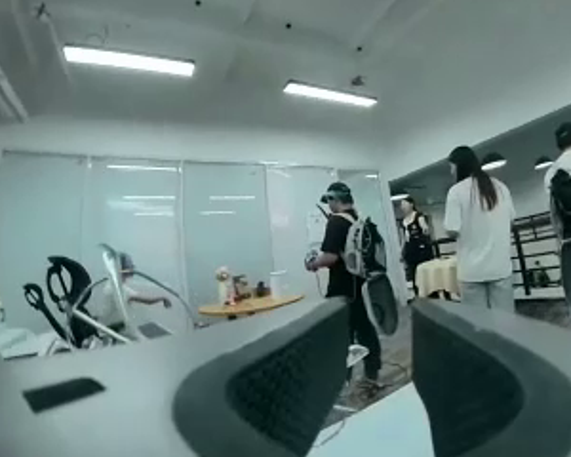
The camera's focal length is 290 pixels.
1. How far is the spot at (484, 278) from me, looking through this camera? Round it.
160 centimeters
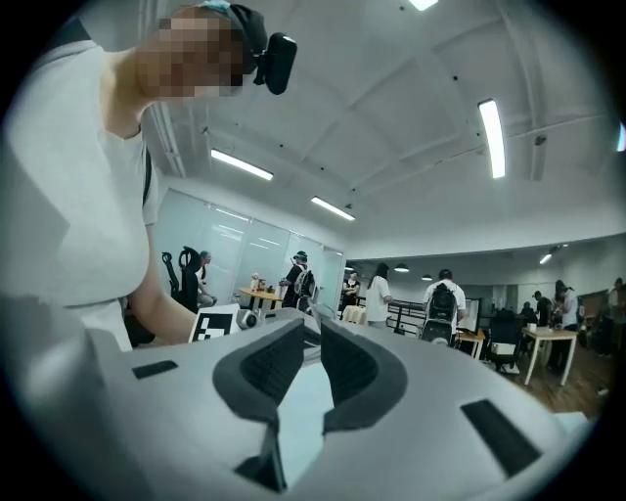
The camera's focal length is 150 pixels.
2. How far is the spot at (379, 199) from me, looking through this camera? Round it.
383 centimeters
